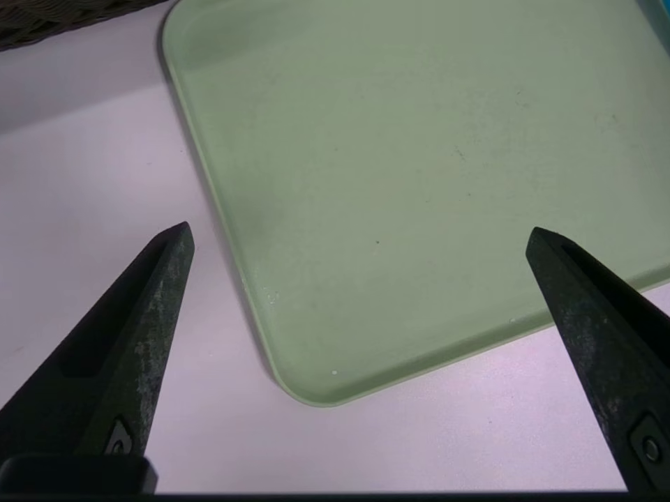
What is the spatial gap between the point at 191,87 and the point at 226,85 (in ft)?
0.072

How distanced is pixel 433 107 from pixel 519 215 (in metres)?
0.091

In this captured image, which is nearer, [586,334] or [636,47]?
[586,334]

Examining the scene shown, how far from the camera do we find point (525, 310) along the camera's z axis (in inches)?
11.83

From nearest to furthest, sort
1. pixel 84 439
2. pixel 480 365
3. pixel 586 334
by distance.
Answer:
1. pixel 84 439
2. pixel 586 334
3. pixel 480 365

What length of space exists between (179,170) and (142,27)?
9.4 cm

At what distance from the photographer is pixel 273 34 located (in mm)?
287

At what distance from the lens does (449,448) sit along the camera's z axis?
29.4 centimetres

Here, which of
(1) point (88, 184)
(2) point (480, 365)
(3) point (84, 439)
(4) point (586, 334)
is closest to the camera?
(3) point (84, 439)

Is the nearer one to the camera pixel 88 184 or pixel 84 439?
pixel 84 439

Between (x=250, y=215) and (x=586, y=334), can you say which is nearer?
(x=586, y=334)

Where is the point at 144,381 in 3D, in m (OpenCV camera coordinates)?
(-0.038, 0.026, 0.088)

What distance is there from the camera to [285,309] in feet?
0.934

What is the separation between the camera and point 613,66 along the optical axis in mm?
310

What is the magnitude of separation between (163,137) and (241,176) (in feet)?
0.179

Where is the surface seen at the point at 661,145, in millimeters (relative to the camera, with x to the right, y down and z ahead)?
(225, -73, 313)

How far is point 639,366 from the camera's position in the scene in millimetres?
80

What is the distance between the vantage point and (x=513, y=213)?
301 millimetres

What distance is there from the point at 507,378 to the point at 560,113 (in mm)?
181

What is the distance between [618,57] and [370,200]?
0.654 feet

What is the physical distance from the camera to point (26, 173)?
272 millimetres

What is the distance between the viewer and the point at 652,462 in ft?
0.254

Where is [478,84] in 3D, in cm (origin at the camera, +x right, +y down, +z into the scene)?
(9.5, -11.0, 30.0)
